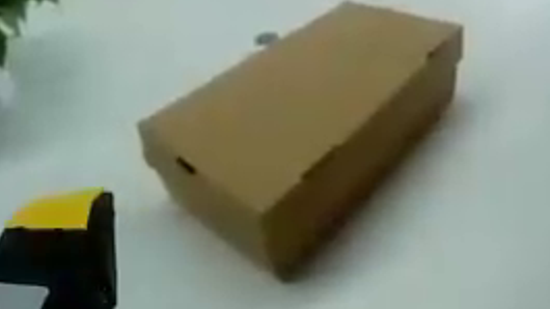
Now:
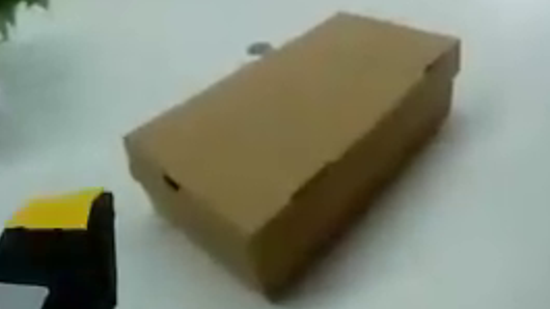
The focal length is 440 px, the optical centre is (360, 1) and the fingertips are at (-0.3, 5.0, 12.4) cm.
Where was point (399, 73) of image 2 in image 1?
[402, 60]
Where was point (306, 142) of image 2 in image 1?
[312, 126]
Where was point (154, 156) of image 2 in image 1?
[168, 142]
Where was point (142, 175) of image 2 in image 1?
[156, 160]
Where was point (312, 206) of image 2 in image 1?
[319, 188]
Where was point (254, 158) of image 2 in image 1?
[263, 142]
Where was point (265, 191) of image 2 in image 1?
[275, 173]
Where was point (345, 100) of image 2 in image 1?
[350, 86]
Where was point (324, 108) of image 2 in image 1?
[330, 94]
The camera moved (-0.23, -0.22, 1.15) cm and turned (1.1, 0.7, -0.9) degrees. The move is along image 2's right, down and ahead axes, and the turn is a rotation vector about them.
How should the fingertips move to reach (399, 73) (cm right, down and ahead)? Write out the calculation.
Same point in image 1: (402, 60)
Lens distortion: small
Without the rotation = (402, 60) rotated by (-1.1, -0.7, 0.9) degrees = (396, 69)
Disparity in y = 69 - 73 = -4 px, too small to triangulate
Estimated depth ≈ 39.1 cm
Right of the camera = (x - centre x) * depth / focal length = (399 - 360) * 39.1 / 440 = 3.5 cm
Down from the camera = (y - centre y) * depth / focal length = (73 - 1) * 39.1 / 440 = 6.4 cm
From the fingertips = (right, down, depth) - fingertips = (3.5, 6.4, 39.1) - (-0.3, 5.0, 12.4) = (3.8, 1.4, 26.7) cm
Between the fingers? no
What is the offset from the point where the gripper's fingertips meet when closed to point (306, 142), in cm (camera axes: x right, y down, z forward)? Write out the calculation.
Same point in image 1: (312, 126)
Lens distortion: small
Without the rotation = (312, 126) rotated by (-1.1, -0.7, 0.9) degrees = (304, 135)
Disparity in y = 135 - 142 = -7 px, too small to triangulate
Estimated depth ≈ 30.6 cm
Right of the camera ≈ -3.9 cm
Down from the camera ≈ 10.2 cm
From the fingertips = (right, down, depth) - fingertips = (-3.9, 10.2, 30.6) - (-0.3, 5.0, 12.4) = (-3.6, 5.2, 18.2) cm
Between the fingers? no
